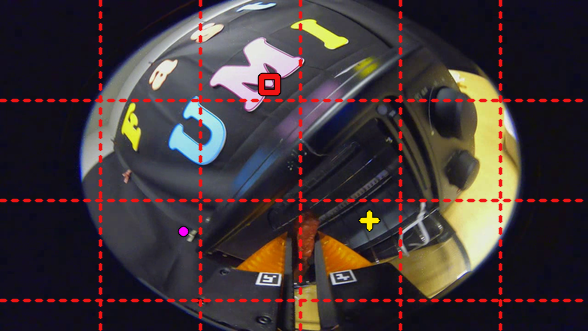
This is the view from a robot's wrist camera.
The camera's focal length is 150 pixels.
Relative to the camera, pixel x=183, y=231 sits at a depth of 659 mm.
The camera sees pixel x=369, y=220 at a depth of 189 mm.
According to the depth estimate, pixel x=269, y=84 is 527 mm from the camera.
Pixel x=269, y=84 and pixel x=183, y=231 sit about 1038 mm from each other.
